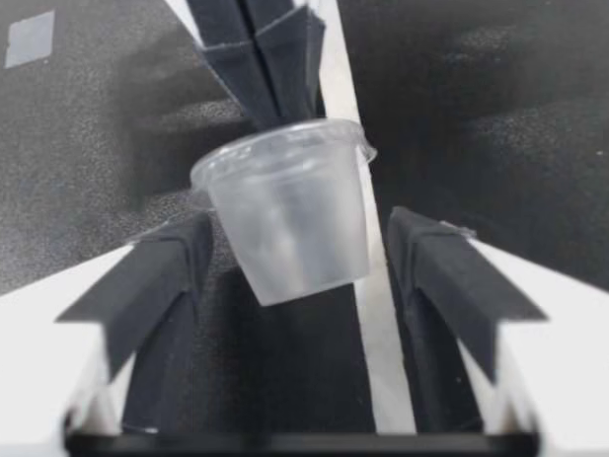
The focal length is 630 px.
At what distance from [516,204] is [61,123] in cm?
13.4

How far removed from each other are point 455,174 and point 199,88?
0.258ft

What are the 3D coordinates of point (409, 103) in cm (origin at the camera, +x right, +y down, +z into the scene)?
(2.7, -3.3, 16.5)

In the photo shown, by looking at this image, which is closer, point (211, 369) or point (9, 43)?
point (211, 369)

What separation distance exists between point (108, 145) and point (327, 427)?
103mm

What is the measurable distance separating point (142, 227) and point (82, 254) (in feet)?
0.060

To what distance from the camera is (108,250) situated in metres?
0.169

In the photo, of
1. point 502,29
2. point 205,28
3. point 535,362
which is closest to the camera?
point 535,362

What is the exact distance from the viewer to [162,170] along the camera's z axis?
6.89 inches

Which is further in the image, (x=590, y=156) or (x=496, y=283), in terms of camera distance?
(x=590, y=156)

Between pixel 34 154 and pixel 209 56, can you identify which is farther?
pixel 34 154

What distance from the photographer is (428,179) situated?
154 mm

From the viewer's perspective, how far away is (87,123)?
0.620 ft

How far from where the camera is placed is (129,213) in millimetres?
172

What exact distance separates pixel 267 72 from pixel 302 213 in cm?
3.3

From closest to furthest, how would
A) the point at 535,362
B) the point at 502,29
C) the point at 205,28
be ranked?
the point at 535,362 → the point at 205,28 → the point at 502,29

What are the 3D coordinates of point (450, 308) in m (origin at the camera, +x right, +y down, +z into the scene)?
(0.020, 0.011, 0.085)

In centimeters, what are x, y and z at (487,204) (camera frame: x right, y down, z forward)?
(4.3, -0.6, 14.8)

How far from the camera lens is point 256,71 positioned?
13.0 cm

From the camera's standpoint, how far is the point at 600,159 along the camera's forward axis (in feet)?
0.479

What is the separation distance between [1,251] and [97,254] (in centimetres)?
3.1

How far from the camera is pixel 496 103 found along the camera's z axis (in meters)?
0.159

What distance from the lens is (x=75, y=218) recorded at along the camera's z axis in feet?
0.578
